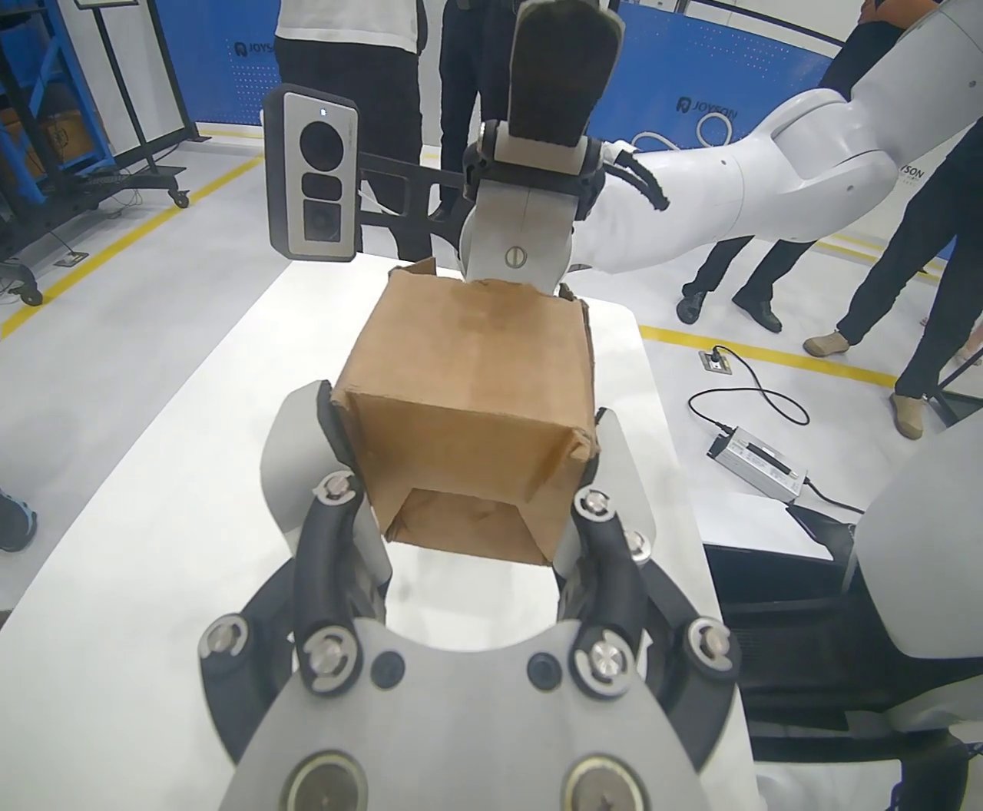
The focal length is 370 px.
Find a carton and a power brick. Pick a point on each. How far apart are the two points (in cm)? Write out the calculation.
Carton: at (468, 384), depth ~ 10.7 cm
Power brick: at (756, 457), depth ~ 114.6 cm
Difference across the image ~ 93.5 cm
Depth difference = 114.6 - 10.7 = 103.9 cm
Distance = sqrt(difference across the image**2 + depth difference**2) = sqrt(93.5**2 + 103.9**2) = 139.8 cm
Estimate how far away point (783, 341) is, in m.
1.694
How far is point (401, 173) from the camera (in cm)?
18.8
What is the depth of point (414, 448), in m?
0.110
